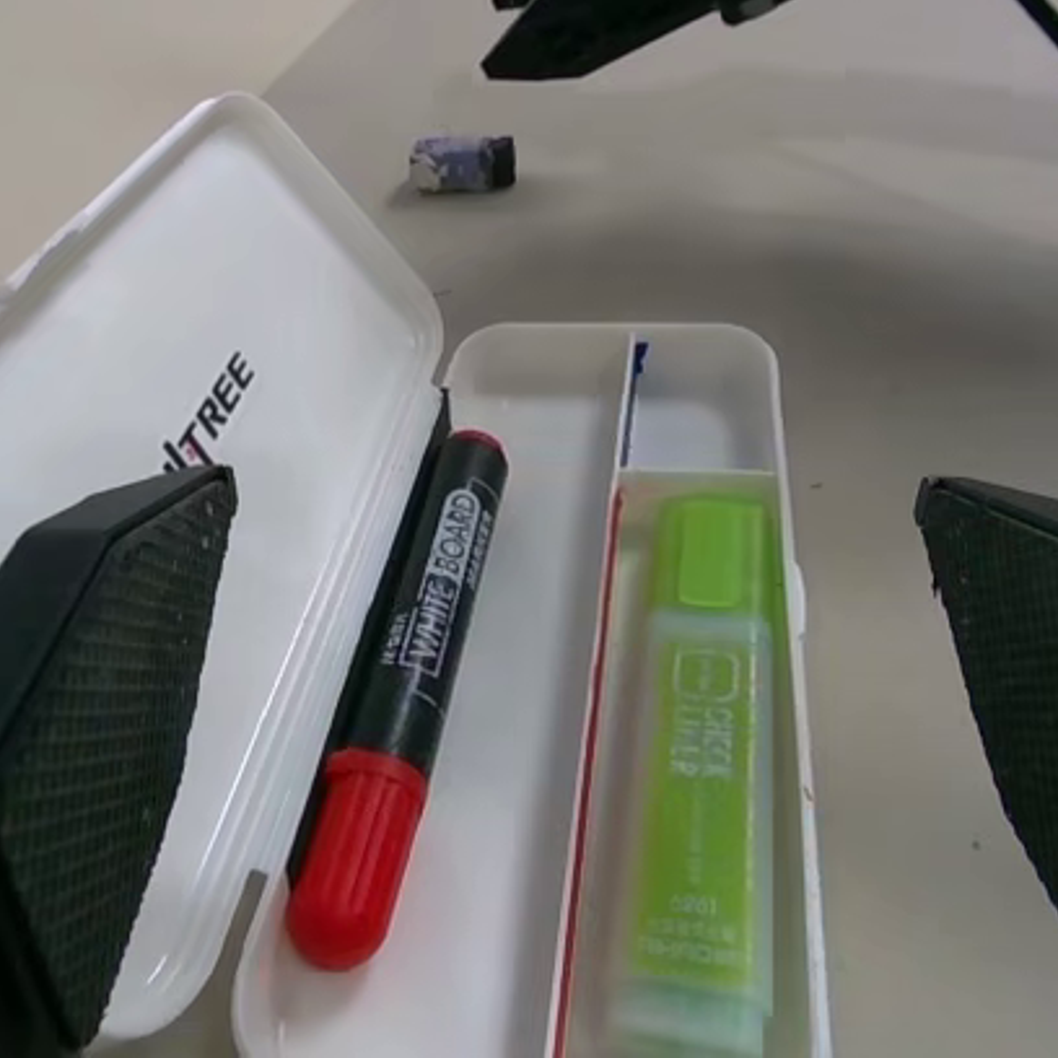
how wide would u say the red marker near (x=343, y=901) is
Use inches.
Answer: 0.6
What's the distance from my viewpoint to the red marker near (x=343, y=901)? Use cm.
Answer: 16.5
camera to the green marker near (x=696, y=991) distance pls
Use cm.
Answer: 15.1
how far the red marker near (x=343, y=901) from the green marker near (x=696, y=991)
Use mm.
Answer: 57
